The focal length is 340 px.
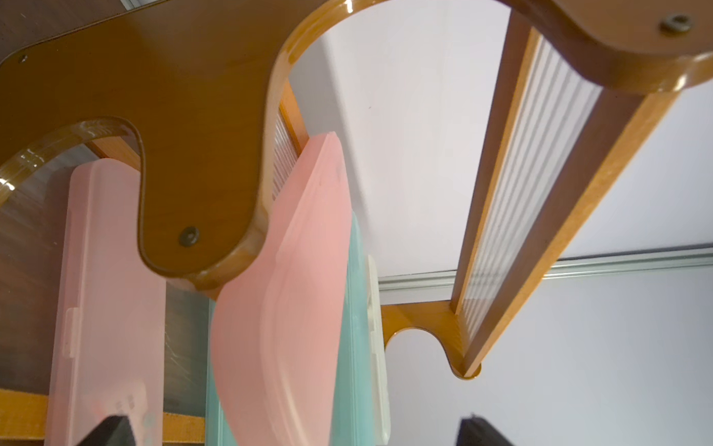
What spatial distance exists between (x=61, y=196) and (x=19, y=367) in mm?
99

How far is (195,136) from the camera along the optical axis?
11.5 cm

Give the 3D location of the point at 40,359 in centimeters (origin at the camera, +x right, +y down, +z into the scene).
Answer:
(-18.4, 7.4, 17.5)

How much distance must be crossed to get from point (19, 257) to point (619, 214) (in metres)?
0.82

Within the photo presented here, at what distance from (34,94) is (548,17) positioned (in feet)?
0.71

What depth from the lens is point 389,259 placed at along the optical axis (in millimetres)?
816

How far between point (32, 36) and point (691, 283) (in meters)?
1.07

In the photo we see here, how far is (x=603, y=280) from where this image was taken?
0.81m

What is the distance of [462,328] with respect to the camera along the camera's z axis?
18.83 inches

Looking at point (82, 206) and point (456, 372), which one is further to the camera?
point (456, 372)

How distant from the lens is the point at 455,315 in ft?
1.72

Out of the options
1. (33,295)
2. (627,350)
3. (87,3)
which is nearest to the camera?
(33,295)

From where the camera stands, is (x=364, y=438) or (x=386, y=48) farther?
(x=386, y=48)

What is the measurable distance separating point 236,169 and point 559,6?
10.7cm

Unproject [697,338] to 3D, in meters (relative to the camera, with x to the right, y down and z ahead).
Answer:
(0.627, 0.201, 0.745)

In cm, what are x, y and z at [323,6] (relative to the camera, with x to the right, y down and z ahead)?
(-1.4, -7.9, 13.6)

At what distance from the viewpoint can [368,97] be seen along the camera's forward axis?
1.475ft

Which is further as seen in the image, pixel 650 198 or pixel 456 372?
pixel 650 198

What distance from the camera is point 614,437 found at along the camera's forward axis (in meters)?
0.69

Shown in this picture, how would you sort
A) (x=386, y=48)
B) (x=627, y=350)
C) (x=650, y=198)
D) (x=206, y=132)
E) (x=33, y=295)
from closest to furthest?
(x=206, y=132), (x=33, y=295), (x=386, y=48), (x=650, y=198), (x=627, y=350)

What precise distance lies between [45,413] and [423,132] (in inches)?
18.76

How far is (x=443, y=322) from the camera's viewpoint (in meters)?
0.52

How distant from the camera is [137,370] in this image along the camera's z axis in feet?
0.69
